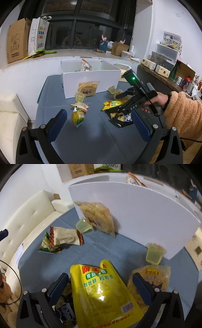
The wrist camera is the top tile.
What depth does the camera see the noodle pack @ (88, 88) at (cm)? The camera is 31.4 centimetres from the noodle pack @ (88, 88).
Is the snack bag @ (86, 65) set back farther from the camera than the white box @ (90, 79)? Yes
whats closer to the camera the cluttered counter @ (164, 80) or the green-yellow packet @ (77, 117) It's the green-yellow packet.
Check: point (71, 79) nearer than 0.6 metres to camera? Yes
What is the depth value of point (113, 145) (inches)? That's 7.1 inches.
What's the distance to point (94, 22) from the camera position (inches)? The depth is 30.5 inches.
